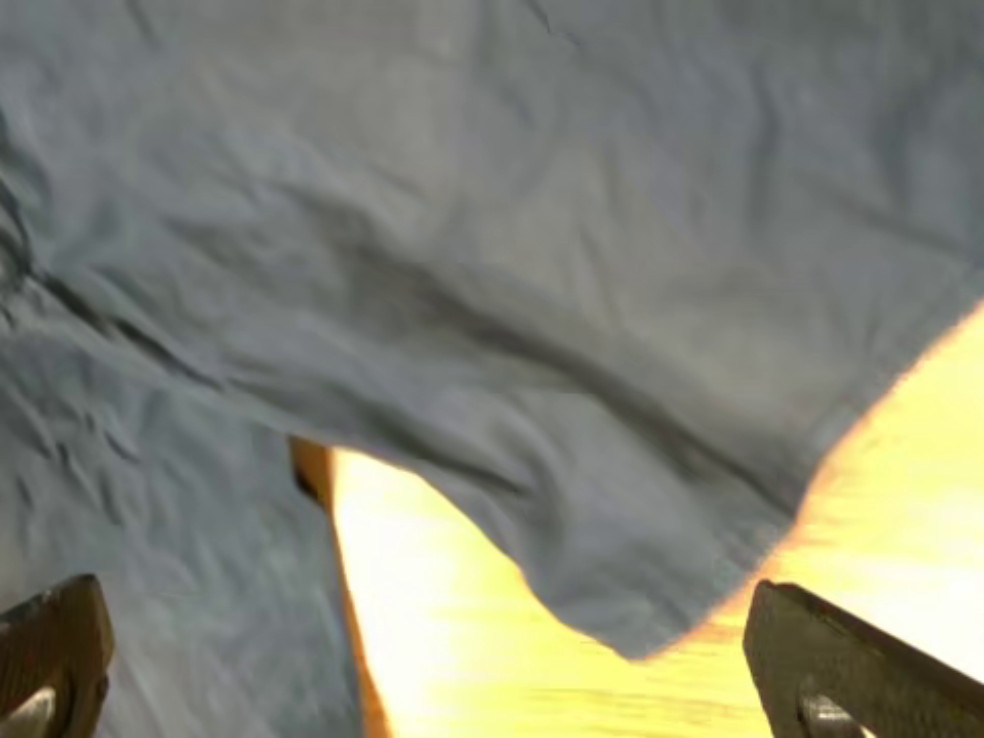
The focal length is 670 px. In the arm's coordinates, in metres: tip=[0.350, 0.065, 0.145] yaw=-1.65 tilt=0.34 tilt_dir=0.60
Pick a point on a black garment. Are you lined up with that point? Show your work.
Black garment: at (546, 247)
Spot straight below the gripper: (534, 397)
Error right in the image ≈ 0.002 m
Error up in the image ≈ 0.052 m
Image right, in the arm's axes = (cos(yaw), sin(yaw)) = (cos(-1.65), sin(-1.65)) = (-0.079, -0.997)
Image up, in the arm's axes = (-sin(yaw), cos(yaw)) = (0.997, -0.079)
Move = error right × image right + error up × image up = 0.002 × (-0.079, -0.997) + 0.052 × (0.997, -0.079) = (0.052, -0.006) m
Target = tip + move = (0.350, 0.065) + (0.052, -0.006) = (0.402, 0.059) m
Length of the move = √(0.052² + (-0.006)²) = 0.052 m
Lined up (within 0.02 m)? 0.052 ≥ 0.02, so no
